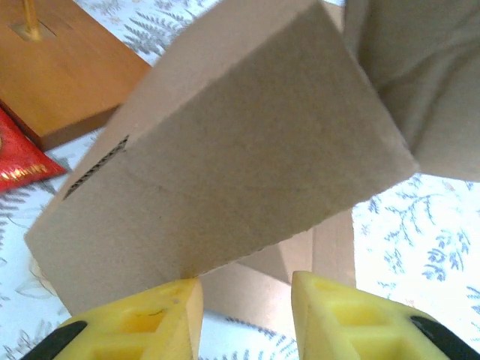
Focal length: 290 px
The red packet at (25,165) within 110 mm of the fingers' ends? Nope.
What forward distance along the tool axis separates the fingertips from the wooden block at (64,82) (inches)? Around 6.5 in.
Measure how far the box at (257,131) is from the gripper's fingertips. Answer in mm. Around 55 mm.
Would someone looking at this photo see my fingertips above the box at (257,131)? Nope.
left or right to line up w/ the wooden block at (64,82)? Left.
